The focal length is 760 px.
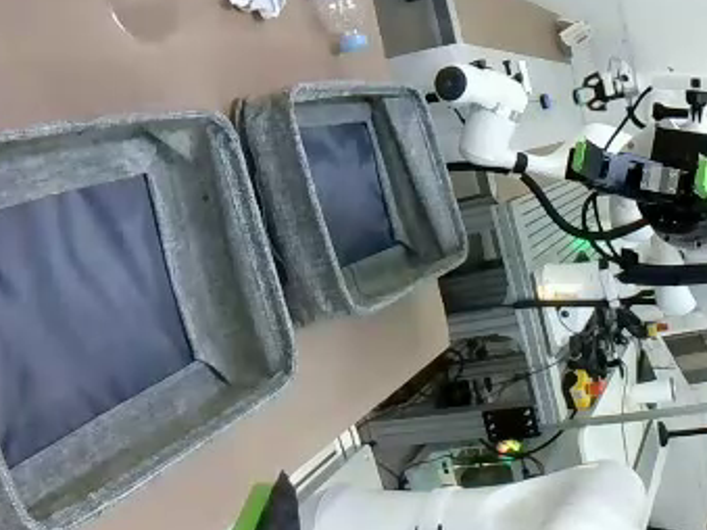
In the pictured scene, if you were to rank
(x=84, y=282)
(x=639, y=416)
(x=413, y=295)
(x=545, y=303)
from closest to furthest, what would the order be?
(x=84, y=282) < (x=413, y=295) < (x=545, y=303) < (x=639, y=416)

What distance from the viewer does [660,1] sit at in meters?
2.401

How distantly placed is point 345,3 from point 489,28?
1.161 m

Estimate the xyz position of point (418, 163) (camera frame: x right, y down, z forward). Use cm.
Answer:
(7.5, -12.1, 89.8)

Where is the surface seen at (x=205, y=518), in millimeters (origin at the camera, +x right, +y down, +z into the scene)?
(-125, 203, 588)

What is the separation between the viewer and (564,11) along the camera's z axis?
2573mm

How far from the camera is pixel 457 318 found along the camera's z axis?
198.2cm

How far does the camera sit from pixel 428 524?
0.841 metres

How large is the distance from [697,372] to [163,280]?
7.577 feet

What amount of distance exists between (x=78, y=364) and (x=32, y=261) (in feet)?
0.254

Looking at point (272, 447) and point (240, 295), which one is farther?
point (272, 447)

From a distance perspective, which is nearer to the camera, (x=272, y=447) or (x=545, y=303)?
(x=272, y=447)

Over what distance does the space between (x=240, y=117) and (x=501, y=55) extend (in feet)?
4.121

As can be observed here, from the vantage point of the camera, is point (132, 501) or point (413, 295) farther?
point (413, 295)

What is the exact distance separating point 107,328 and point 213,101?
9.79 inches

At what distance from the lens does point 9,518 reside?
375 millimetres

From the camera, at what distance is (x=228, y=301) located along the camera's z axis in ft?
2.007

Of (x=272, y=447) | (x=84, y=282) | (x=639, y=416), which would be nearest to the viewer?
(x=84, y=282)

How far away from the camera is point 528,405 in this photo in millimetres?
1955

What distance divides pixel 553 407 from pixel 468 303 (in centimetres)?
35.7

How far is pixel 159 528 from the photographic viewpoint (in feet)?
1.782

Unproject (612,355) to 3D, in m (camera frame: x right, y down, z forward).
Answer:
(0.727, 0.254, 2.045)

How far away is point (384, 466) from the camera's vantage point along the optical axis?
239.8 cm
